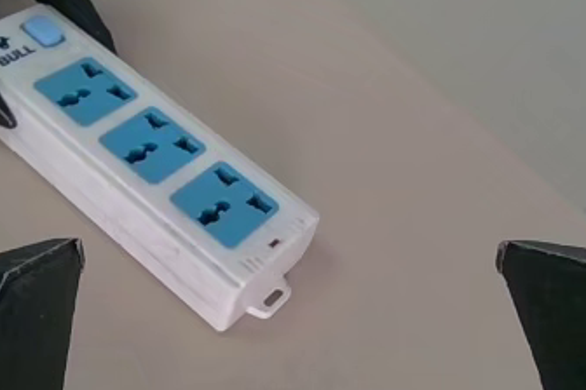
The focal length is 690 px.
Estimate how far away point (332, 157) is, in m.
0.36
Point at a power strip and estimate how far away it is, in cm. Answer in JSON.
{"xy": [173, 194], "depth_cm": 27.5}
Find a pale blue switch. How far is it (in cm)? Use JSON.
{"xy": [42, 28], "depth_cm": 31.7}
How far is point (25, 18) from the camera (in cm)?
32.2
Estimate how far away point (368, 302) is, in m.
0.31
